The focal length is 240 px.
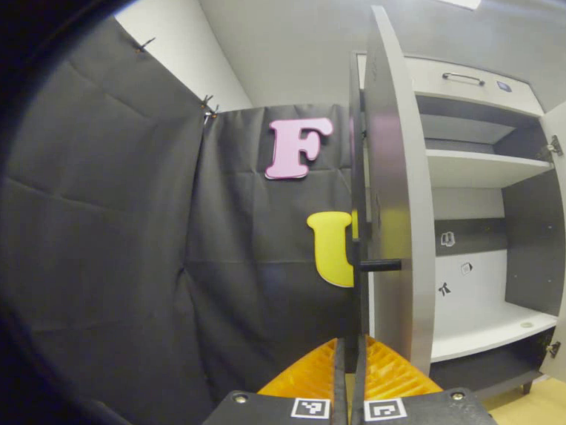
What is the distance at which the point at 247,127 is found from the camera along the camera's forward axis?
17.31 inches

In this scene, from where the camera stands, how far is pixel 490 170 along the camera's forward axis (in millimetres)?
183

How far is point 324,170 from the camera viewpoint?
39.7 cm

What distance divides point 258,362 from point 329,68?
3.732 feet

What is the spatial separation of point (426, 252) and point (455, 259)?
0.253 m

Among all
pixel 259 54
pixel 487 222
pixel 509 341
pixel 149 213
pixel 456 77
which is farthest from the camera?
pixel 259 54

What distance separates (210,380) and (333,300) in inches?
14.17

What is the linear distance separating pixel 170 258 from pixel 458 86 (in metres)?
0.506

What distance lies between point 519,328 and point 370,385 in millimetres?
241

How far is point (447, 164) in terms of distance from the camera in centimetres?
18.3

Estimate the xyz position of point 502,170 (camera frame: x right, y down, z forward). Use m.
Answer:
(0.235, -0.059, 0.173)

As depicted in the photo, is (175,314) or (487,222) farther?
(175,314)

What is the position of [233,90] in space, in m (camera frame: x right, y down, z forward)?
(-0.248, -0.580, 0.881)

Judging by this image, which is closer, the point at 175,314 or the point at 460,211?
the point at 460,211

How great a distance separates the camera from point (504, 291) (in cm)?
22.4

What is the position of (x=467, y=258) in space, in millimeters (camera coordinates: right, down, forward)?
(256, 74, 253)

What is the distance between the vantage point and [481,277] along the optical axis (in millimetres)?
241

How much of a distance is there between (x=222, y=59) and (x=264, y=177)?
0.733 meters

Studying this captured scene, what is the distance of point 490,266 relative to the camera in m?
0.239

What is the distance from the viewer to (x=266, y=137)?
427mm

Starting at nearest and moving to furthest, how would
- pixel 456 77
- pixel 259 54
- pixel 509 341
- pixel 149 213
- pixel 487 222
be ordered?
pixel 509 341, pixel 456 77, pixel 487 222, pixel 149 213, pixel 259 54

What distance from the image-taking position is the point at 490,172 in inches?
7.36
